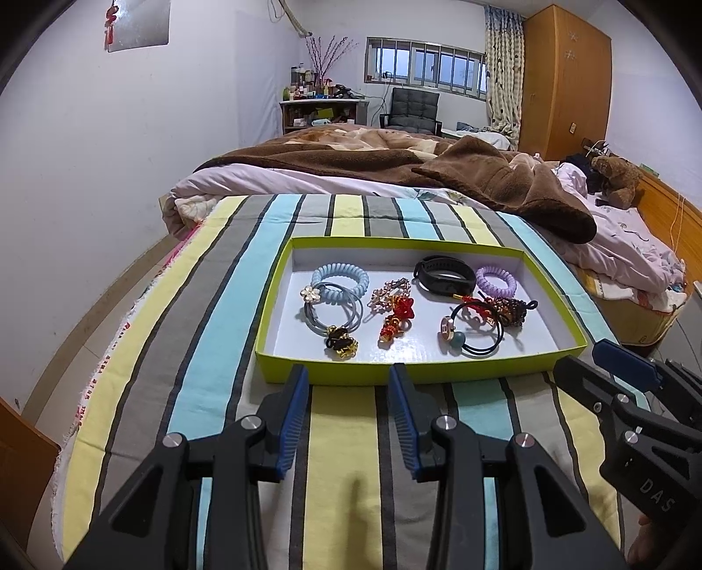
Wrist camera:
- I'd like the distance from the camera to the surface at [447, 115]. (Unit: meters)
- ~2.009 m
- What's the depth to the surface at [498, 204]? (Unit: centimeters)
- ~54.9 cm
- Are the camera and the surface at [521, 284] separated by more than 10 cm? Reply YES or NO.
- YES
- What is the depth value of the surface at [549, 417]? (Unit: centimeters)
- ~15.7 cm
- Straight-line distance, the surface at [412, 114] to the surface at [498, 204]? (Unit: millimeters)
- ~2109 mm
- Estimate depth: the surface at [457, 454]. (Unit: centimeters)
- ~6.1 cm
